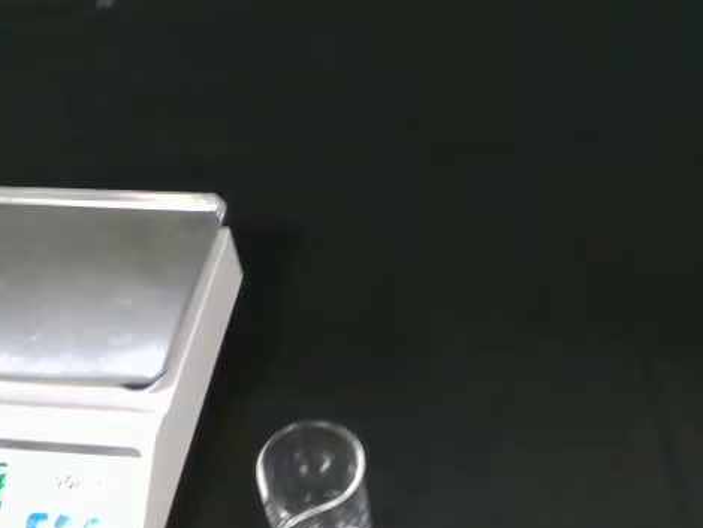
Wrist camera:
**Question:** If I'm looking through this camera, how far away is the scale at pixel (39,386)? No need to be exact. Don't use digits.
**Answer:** fifty-two centimetres

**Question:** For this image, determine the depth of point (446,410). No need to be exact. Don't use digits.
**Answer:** fifty-six centimetres

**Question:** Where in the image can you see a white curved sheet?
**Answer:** no white curved sheet in view

